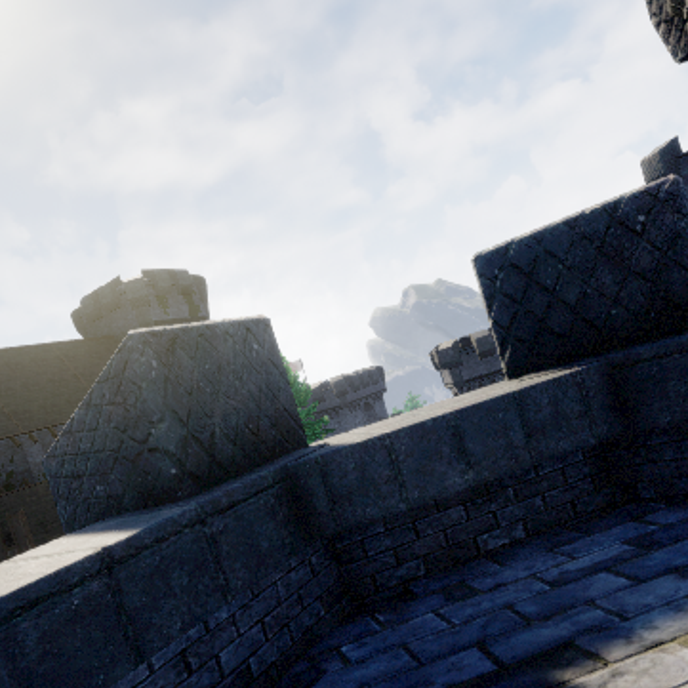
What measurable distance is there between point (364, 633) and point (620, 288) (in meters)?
2.90

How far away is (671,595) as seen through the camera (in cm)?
296

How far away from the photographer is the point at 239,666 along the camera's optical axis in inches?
110

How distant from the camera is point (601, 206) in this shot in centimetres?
459

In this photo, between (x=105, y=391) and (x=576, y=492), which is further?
(x=576, y=492)

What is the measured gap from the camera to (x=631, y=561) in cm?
344

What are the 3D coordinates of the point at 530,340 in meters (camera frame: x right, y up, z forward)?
(1.35, -0.02, 4.84)

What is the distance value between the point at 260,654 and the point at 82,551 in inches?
45.0

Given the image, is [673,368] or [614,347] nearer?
[673,368]

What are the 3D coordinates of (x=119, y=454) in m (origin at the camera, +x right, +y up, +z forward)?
(-1.33, -0.65, 3.40)

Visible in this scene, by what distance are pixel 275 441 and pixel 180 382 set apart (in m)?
0.88

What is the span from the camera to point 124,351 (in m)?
3.28

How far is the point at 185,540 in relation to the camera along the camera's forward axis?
2.76 meters

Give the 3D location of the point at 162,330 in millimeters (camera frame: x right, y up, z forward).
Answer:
(-1064, 66, 3473)

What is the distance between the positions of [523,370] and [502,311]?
1.56ft

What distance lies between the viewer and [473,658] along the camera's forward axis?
2775 millimetres

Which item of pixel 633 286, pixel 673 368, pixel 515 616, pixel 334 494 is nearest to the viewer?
pixel 515 616

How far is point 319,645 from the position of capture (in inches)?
131

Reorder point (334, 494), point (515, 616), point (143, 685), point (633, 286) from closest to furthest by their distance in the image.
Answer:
point (143, 685), point (515, 616), point (334, 494), point (633, 286)

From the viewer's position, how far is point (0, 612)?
1.92m

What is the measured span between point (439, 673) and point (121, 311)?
4248 cm

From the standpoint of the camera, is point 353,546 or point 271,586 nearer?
point 271,586

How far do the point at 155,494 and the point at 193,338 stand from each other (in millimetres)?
974
